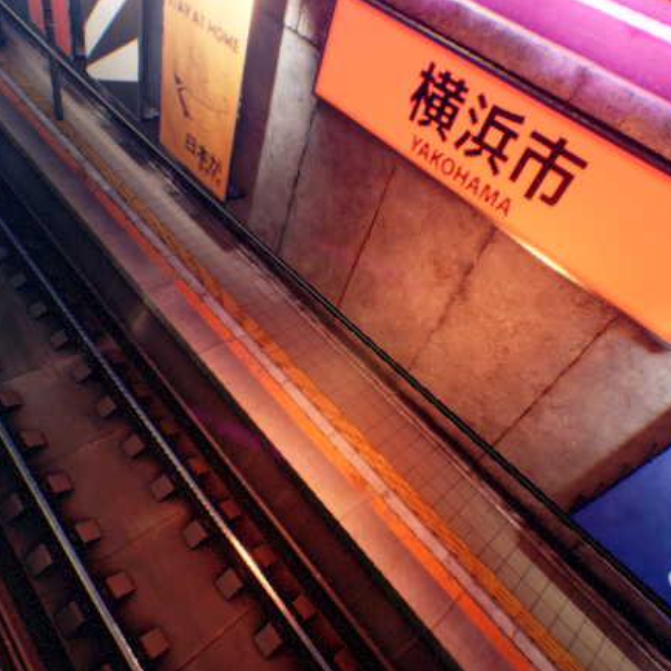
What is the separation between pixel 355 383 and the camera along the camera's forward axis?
9970mm

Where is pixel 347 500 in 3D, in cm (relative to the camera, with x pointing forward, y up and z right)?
(814, -274, 19)

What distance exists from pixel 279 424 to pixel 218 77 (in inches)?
261

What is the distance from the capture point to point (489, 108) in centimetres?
660

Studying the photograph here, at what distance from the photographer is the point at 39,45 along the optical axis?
16016 mm

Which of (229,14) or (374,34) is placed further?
(229,14)

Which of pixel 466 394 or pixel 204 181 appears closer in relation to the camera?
pixel 466 394

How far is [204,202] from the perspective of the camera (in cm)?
1249

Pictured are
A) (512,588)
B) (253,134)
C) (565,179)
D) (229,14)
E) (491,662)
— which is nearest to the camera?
(565,179)

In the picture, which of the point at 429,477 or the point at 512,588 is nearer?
the point at 512,588

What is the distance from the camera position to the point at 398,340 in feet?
30.9

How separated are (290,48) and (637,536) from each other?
9.36 metres

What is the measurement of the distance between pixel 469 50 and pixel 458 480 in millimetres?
6880

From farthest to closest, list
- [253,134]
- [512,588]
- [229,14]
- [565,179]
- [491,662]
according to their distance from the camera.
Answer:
[253,134] > [229,14] > [512,588] > [491,662] > [565,179]

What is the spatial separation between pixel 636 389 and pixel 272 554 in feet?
20.2

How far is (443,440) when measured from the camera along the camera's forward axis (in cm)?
940

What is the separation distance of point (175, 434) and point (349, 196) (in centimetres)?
554

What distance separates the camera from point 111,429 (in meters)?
9.10

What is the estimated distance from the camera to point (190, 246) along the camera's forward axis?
451 inches

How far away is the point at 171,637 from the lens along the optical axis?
23.4 feet

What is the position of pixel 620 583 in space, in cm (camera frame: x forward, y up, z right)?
(789, -394, 451)

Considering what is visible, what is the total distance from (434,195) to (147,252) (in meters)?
6.54

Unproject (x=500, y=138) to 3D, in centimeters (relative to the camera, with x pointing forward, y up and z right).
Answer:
(663, 261, 217)
